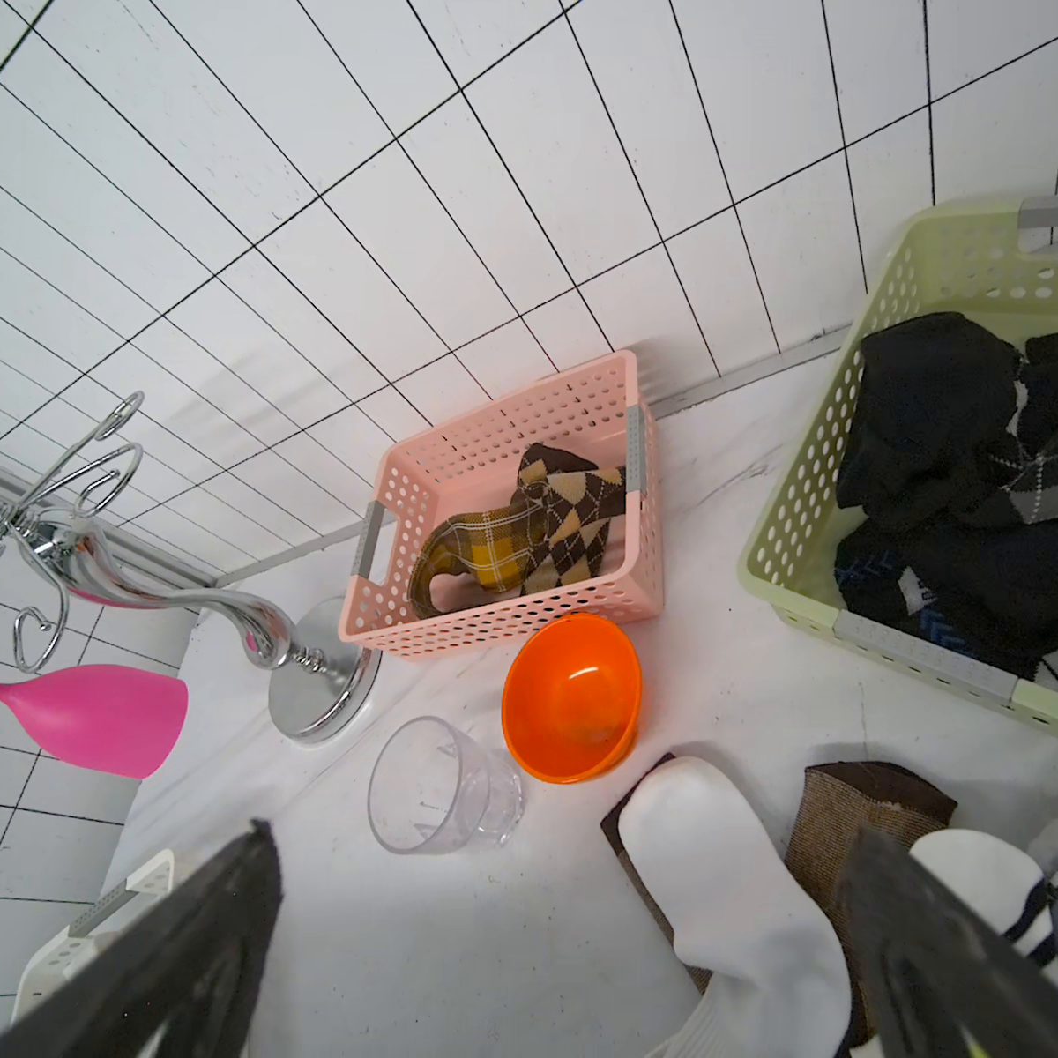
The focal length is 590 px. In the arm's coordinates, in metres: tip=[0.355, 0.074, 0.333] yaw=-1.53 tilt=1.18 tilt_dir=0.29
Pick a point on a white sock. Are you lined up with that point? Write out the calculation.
White sock: at (753, 931)
Spot straight below the gripper: (864, 968)
Error right in the image ≈ -0.042 m
Error up in the image ≈ 0.013 m
Image right, in the arm's axes = (cos(yaw), sin(yaw)) = (cos(-1.53), sin(-1.53)) = (0.041, -0.999)
Image up, in the arm's axes = (-sin(yaw), cos(yaw)) = (0.999, 0.041)
Move = error right × image right + error up × image up = -0.042 × (0.041, -0.999) + 0.013 × (0.999, 0.041) = (0.011, 0.042) m
Goal = tip + move = (0.355, 0.074) + (0.011, 0.042) = (0.366, 0.116) m
Distance to move = √(0.011² + 0.042²) = 0.043 m
Lined up (within 0.02 m)? 0.043 ≥ 0.02, so no
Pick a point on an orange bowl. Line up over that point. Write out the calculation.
Orange bowl: at (577, 674)
Spot straight below the gripper: (864, 968)
Error right in the image ≈ -0.154 m
Error up in the image ≈ 0.175 m
Image right, in the arm's axes = (cos(yaw), sin(yaw)) = (cos(-1.53), sin(-1.53)) = (0.041, -0.999)
Image up, in the arm's axes = (-sin(yaw), cos(yaw)) = (0.999, 0.041)
Move = error right × image right + error up × image up = -0.154 × (0.041, -0.999) + 0.175 × (0.999, 0.041) = (0.169, 0.161) m
Goal = tip + move = (0.355, 0.074) + (0.169, 0.161) = (0.524, 0.235) m
Distance to move = √(0.169² + 0.161²) = 0.233 m
Already lined up (within 0.02 m)? 0.233 ≥ 0.02, so no
